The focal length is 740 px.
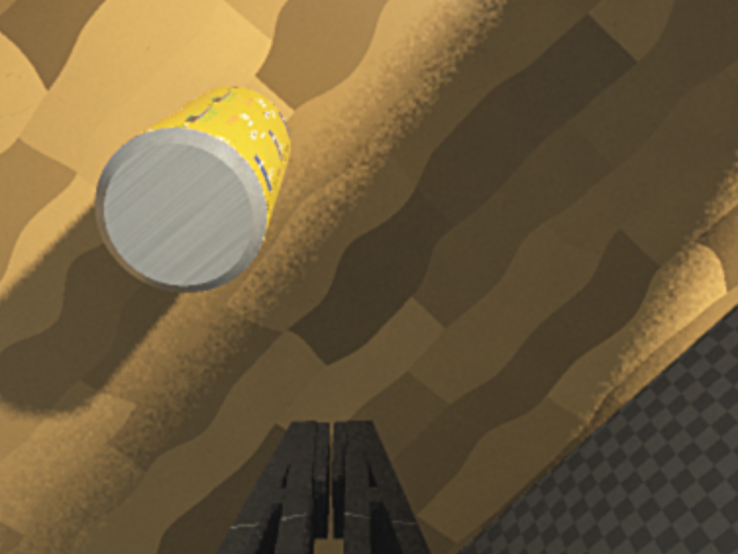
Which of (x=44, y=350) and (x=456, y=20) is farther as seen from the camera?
(x=44, y=350)

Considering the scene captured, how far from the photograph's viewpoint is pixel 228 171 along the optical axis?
0.727 feet

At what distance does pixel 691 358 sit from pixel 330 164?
0.36m

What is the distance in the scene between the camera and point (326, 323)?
38.5 cm

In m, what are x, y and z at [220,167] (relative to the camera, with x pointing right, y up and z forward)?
(-0.044, 0.033, 0.221)

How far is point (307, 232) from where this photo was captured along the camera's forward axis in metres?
0.37

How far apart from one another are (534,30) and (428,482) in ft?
0.82

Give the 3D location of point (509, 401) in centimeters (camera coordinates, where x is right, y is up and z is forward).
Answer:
(7.7, -6.9, 40.6)

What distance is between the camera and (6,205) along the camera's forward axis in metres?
0.36

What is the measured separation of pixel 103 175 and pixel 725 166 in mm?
295

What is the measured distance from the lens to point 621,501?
1.736 feet

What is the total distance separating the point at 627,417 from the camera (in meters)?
0.58

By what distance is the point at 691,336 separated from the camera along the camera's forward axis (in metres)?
0.40

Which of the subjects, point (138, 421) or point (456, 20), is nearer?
point (456, 20)

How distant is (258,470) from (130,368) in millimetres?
91

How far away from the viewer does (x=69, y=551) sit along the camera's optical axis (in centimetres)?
42.8
